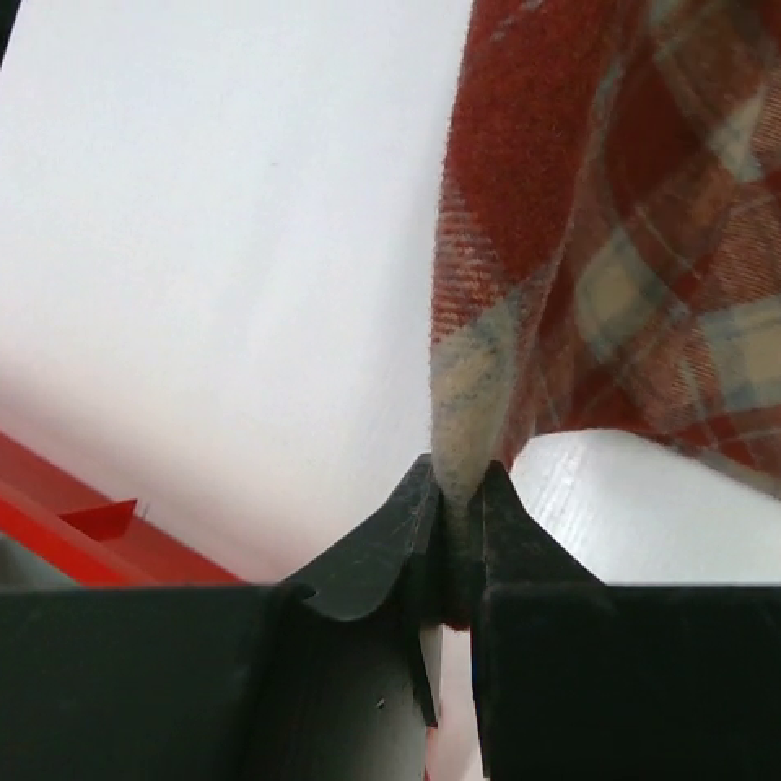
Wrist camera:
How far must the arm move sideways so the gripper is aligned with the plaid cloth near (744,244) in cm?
right by 11
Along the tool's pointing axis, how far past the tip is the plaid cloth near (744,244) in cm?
13
